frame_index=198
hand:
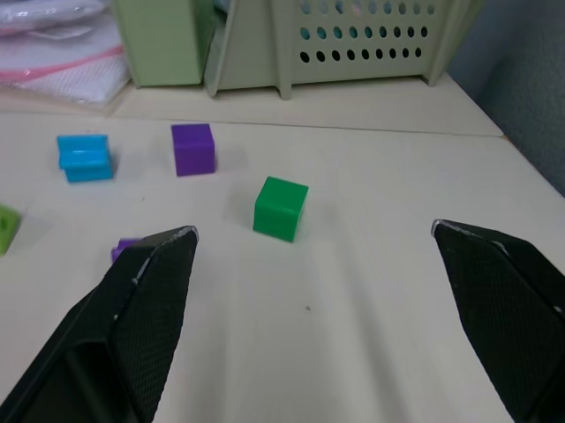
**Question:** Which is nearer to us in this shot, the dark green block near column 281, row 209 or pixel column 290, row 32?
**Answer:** dark green block near column 281, row 209

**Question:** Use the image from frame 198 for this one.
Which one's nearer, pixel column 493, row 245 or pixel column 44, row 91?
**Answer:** pixel column 493, row 245

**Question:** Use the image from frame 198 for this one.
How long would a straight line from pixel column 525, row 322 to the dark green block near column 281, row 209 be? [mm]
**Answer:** 153

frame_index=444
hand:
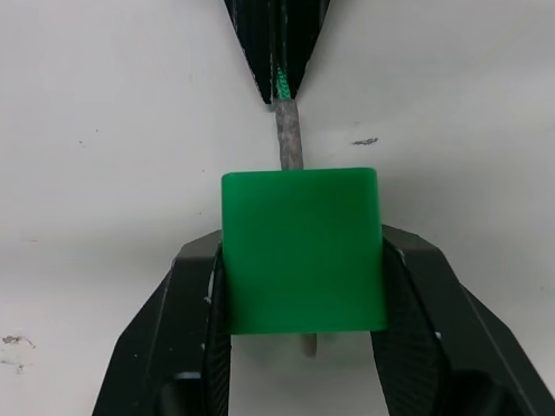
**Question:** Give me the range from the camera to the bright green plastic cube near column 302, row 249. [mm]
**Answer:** 78

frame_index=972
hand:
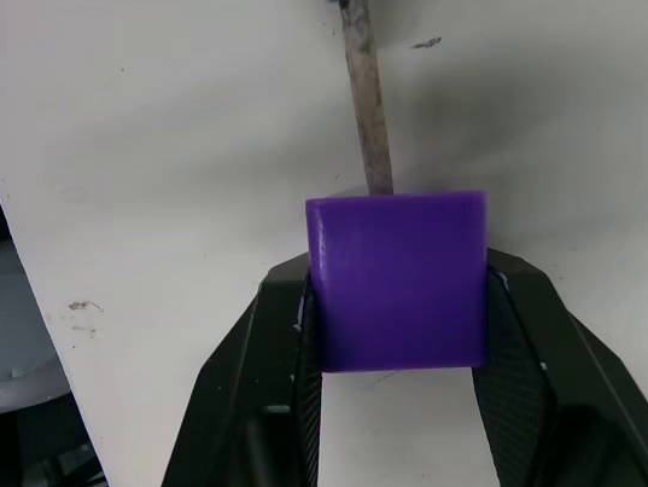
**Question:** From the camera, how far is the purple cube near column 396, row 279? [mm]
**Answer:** 75

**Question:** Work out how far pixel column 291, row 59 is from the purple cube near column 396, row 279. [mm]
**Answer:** 53

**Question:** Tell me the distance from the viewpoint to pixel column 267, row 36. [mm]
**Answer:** 98

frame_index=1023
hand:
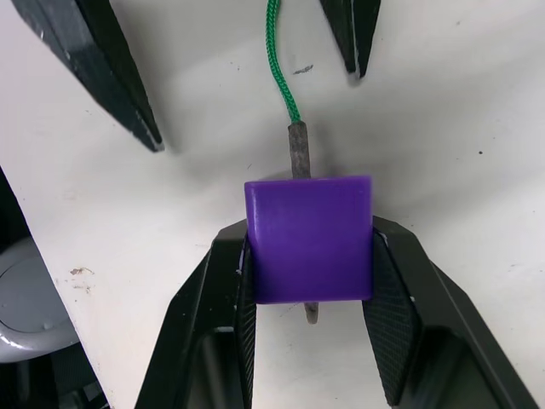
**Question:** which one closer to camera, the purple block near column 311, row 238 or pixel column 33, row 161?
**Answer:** purple block near column 311, row 238

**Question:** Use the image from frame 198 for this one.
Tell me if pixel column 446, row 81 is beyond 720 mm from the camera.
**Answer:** nope

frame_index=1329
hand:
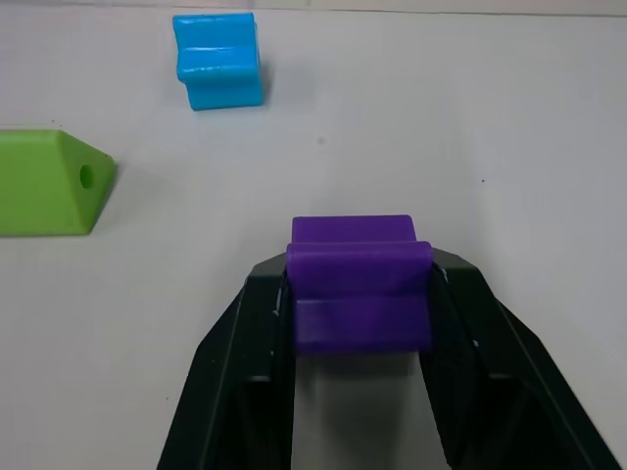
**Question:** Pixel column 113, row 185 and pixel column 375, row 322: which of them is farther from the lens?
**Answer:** pixel column 113, row 185

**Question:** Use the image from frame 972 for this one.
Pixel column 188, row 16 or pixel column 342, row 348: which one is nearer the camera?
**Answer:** pixel column 342, row 348

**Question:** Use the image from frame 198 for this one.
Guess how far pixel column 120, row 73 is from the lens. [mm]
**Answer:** 331

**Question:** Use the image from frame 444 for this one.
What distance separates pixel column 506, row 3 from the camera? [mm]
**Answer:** 111

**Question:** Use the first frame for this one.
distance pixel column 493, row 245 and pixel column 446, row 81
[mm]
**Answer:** 446

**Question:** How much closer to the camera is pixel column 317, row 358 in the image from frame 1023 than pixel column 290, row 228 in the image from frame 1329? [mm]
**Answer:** 27

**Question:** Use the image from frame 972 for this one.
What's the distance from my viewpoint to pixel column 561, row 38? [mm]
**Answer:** 92

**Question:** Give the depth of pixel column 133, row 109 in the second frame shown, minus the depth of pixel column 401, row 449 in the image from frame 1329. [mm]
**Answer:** 23

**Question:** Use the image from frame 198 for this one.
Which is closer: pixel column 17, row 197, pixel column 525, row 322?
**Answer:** pixel column 525, row 322

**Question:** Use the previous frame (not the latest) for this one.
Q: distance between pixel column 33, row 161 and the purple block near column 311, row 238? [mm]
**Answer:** 93

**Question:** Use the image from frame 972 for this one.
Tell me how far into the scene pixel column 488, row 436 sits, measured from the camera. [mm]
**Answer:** 82

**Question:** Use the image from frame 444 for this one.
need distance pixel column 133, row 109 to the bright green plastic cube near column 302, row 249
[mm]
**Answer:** 58

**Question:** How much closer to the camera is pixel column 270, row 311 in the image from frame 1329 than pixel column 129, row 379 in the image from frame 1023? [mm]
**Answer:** 38

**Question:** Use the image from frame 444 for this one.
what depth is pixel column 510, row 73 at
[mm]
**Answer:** 109

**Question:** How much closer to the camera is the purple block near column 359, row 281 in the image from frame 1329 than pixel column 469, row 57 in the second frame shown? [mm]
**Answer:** 30

